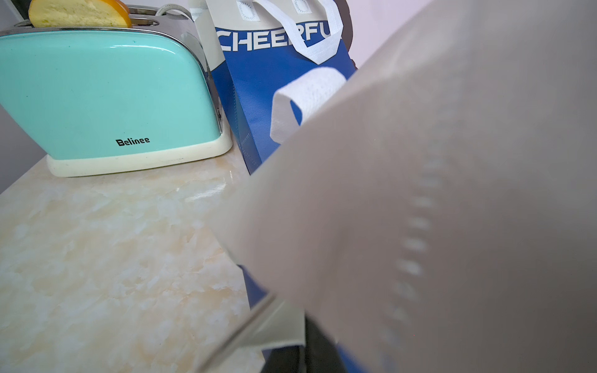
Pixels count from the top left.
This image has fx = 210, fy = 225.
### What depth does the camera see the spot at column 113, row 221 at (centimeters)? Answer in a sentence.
That's 29.3 cm.

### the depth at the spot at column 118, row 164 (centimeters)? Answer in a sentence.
Its depth is about 33.3 cm.

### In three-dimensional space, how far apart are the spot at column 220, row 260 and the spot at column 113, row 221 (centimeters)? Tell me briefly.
Best guess: 16.8 cm.

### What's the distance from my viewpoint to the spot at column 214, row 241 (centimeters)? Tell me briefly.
28.3 cm from the camera.

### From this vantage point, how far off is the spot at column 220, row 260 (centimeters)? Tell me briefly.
26.6 cm, roughly.

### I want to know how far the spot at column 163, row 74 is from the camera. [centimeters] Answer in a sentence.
I'd say 27.9 cm.

